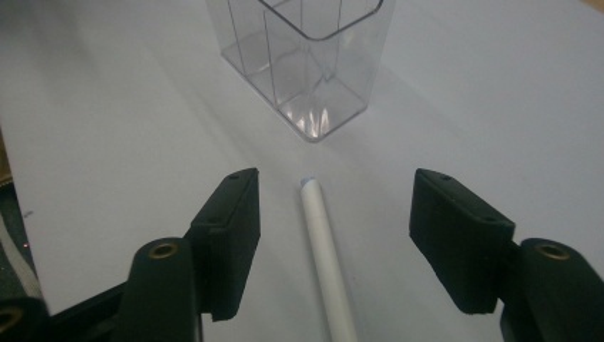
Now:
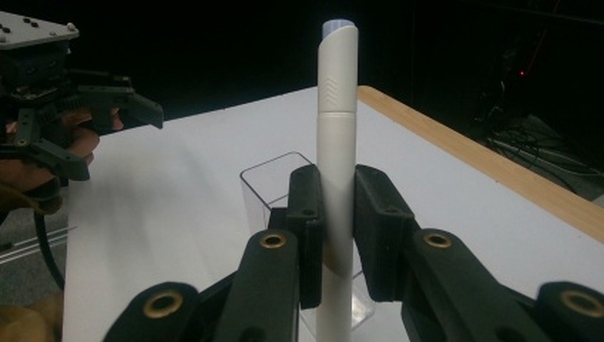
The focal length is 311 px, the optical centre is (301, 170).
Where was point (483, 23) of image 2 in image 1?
out of view
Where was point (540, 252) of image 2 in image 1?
[564, 45]
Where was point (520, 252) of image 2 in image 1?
[540, 46]
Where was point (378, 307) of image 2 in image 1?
[371, 104]
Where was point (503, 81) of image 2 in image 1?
out of view
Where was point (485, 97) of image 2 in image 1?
out of view
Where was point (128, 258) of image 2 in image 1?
[68, 68]
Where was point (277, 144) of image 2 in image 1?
out of view
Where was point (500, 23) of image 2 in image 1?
out of view
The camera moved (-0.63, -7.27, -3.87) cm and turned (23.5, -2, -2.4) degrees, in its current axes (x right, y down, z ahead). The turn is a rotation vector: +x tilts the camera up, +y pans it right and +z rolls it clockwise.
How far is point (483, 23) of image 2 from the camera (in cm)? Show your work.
In image 1: out of view, so can't triangulate
Depth: about 142.4 cm
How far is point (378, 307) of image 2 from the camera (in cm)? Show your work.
In image 1: (371, 104)
Lens distortion: small
Without the rotation = (371, 104) rotated by (-23.5, 2, 2.4) degrees = (383, 237)
Disparity in y = 237 - 307 = -70 px
Pixels from centre = 237 - 170 = 67 px
Depth = (focal length * move down - pixels from centre * move ahead) / disparity = (311 * (-7.27) - 67 * (-3.87)) / (-70) = (-2260.97 - (-259.29)) / (-70) = -2001.68 / (-70) = 28.6 cm
